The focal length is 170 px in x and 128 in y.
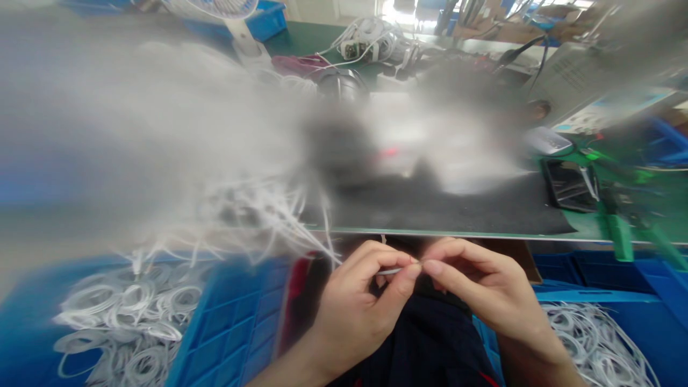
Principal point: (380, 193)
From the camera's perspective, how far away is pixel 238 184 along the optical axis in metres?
0.273

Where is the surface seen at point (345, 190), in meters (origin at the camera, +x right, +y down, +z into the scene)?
(-0.062, -0.007, 0.300)

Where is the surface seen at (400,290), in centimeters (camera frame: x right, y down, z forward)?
(1.8, 11.2, 14.7)

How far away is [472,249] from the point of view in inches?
6.39

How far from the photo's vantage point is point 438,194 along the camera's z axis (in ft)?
1.048

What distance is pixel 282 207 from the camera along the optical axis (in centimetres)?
27.0

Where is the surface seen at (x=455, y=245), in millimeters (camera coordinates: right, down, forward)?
(75, 69, 167)

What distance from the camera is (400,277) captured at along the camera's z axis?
0.154 meters

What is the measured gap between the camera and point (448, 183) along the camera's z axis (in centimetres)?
33.2

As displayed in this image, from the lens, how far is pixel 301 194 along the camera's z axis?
0.288 metres

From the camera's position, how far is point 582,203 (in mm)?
336

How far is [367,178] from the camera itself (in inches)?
12.34
